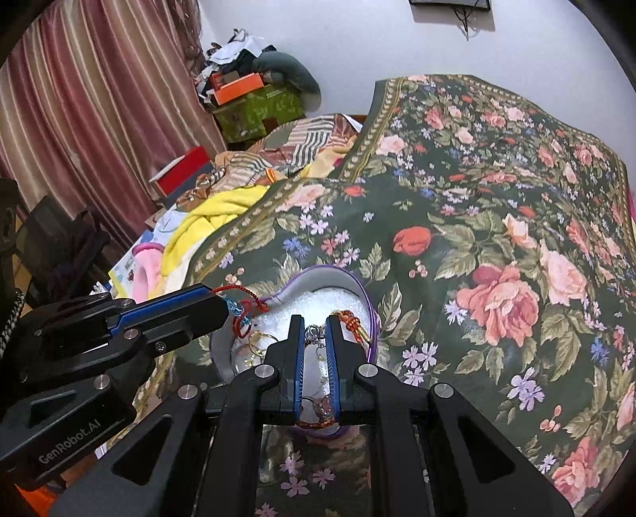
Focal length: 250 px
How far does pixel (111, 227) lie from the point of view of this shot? 119.5 centimeters.
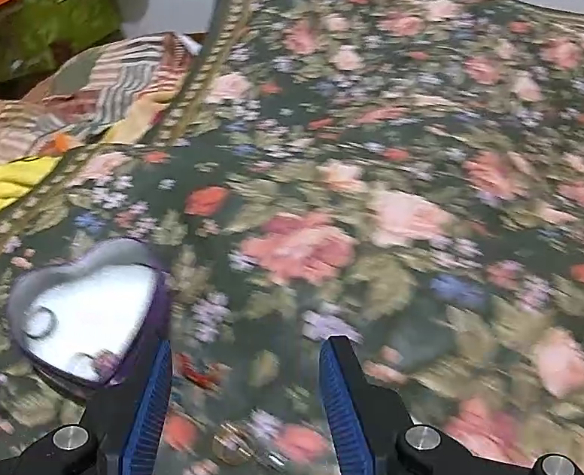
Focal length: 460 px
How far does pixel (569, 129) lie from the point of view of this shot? 53.6 centimeters.
